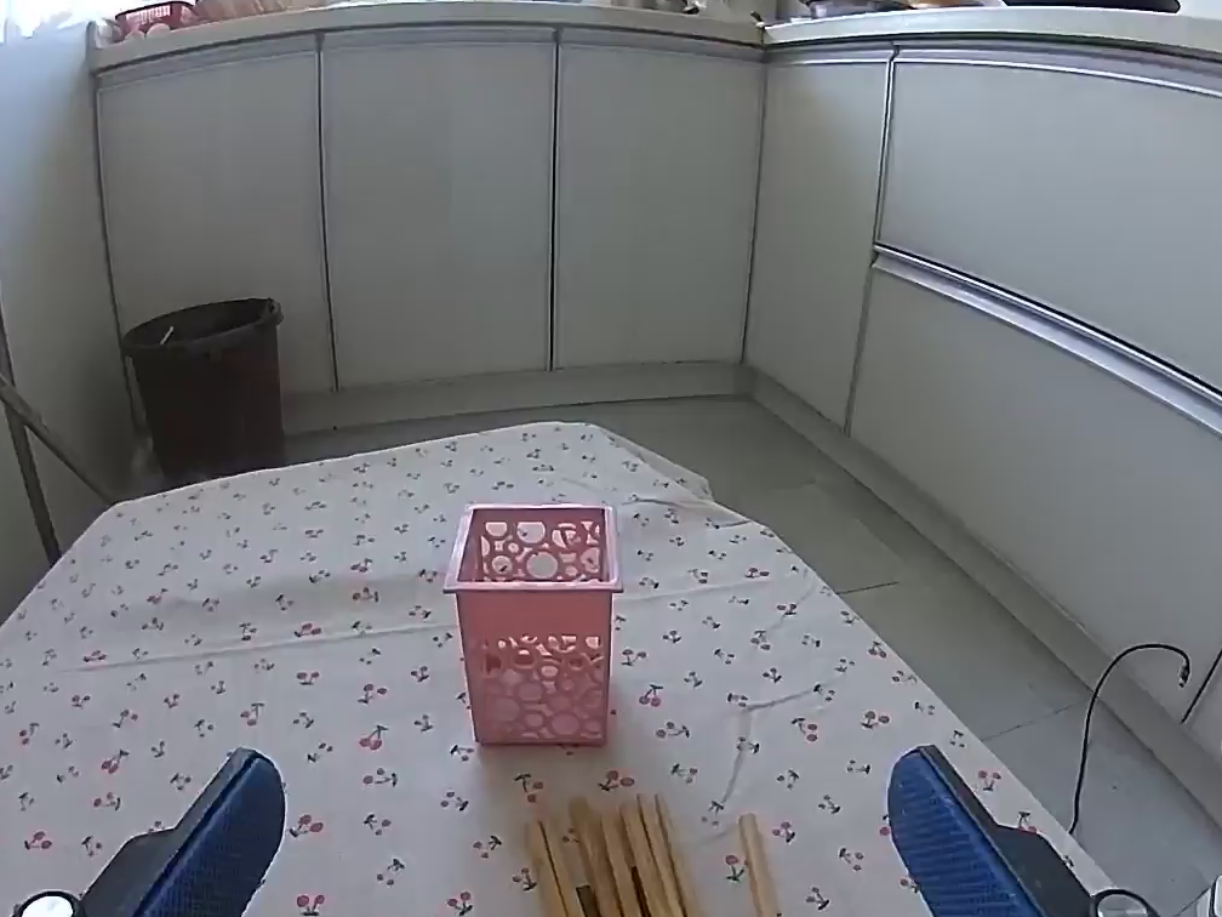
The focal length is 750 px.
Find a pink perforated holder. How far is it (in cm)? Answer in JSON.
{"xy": [537, 633], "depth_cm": 33.5}
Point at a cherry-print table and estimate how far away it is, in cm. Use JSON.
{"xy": [301, 670], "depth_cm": 41.7}
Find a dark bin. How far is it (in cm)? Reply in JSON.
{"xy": [209, 383], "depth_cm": 94.7}
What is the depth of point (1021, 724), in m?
0.736
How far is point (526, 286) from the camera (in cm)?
130.1
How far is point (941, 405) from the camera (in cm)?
95.3
